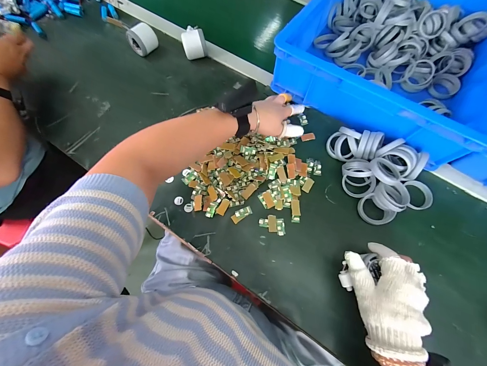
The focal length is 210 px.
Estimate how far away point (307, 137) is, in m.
0.47
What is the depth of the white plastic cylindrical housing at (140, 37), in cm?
56.0
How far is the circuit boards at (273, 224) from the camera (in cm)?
39.7
